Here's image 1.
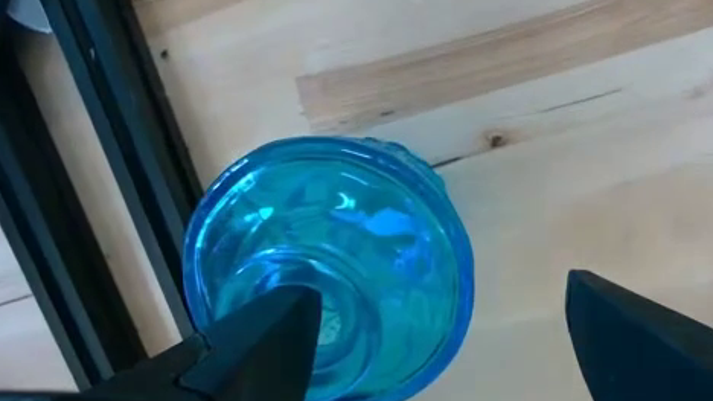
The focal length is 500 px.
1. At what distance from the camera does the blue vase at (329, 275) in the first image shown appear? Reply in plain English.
Its depth is about 11.5 centimetres.
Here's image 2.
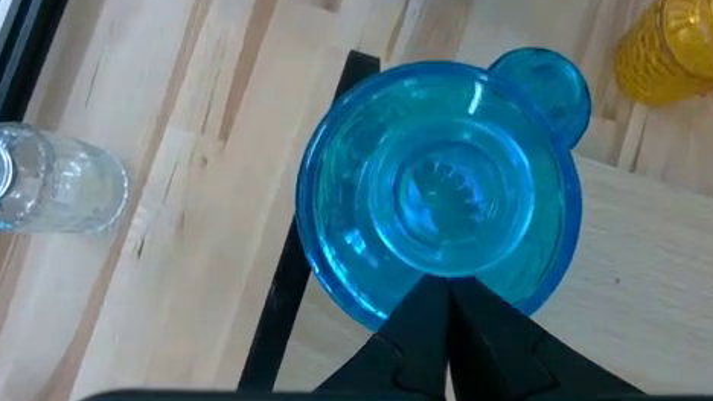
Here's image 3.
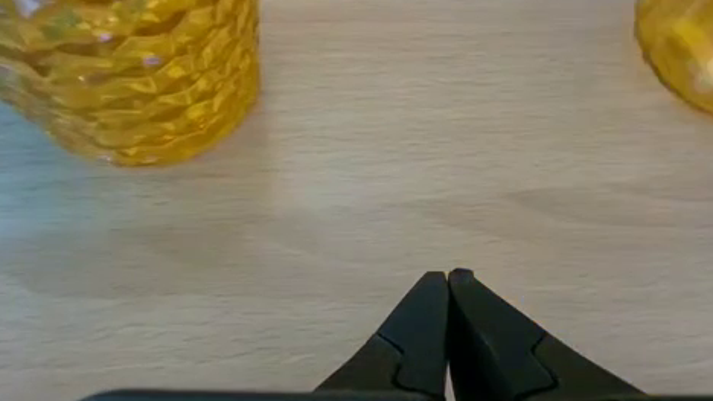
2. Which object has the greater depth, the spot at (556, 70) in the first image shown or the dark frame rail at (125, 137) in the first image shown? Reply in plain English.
The dark frame rail at (125, 137) in the first image shown is further away.
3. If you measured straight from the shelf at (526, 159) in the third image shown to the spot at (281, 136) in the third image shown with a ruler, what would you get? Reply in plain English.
Estimated: 7.2 centimetres.
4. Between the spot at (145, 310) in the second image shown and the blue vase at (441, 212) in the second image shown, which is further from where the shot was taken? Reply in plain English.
Probably the spot at (145, 310) in the second image shown.
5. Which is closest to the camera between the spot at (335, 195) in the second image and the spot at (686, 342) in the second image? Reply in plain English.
The spot at (335, 195) in the second image is in front.
